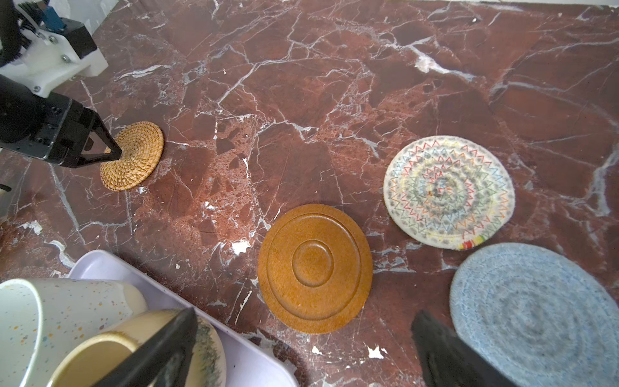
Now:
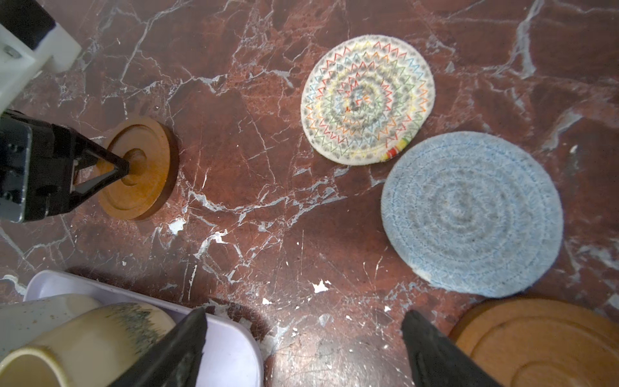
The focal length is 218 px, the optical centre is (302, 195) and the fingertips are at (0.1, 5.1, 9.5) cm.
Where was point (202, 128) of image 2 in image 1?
[285, 166]
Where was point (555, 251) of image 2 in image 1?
out of view
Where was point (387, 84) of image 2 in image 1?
[470, 183]
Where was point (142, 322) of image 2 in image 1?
[206, 338]
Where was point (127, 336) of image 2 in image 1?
[197, 349]
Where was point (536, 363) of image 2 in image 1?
out of view
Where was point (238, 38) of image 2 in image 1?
[335, 102]
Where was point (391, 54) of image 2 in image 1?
[476, 159]
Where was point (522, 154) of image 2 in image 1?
[597, 286]
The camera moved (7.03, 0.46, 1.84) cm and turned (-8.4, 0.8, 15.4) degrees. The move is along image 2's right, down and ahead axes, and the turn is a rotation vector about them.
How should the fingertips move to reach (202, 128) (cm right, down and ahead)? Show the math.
Same point in image 1: (285, 166)
Lens distortion: small
Corrected for the turn = (285, 166) rotated by (8.4, -0.8, -15.4) degrees = (270, 139)
Disparity in x = 270 − 202 = 68 px
Pixels from centre = 270 − 302 = -32 px
Depth = (focal length × move right − pixels from centre × move ahead) ÷ disparity = (218 × 7.03 − (-32) × 1.84) ÷ 68 = (1532.54 − (-58.88)) ÷ 68 = 1591.42 ÷ 68 = 23.4 cm
Right of the camera ≈ -10.6 cm
Down from the camera ≈ -6.7 cm
Offset = (right, down, depth) − fingertips = (-10.6, -6.7, 23.4) − (0.1, 5.1, 9.5) = (-10.7, -11.8, 13.9) cm
Between the fingers? no
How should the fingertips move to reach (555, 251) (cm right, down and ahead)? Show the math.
Same point in image 1: out of view, so can't triangulate
Depth ≈ 13.6 cm
Right of the camera ≈ 15.9 cm
Down from the camera ≈ 3.3 cm
Offset = (right, down, depth) − fingertips = (15.9, 3.3, 13.6) − (0.1, 5.1, 9.5) = (15.8, -1.8, 4.1) cm
Between the fingers? no
